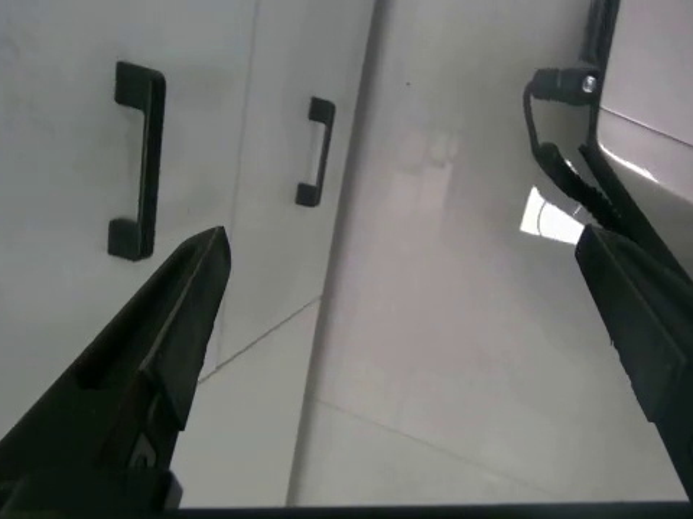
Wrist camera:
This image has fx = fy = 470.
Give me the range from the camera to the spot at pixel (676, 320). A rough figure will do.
88mm
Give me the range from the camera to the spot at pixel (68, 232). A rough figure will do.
254mm
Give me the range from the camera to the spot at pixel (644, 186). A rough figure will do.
360mm
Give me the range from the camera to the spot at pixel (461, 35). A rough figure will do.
588mm
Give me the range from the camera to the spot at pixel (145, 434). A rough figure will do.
83mm
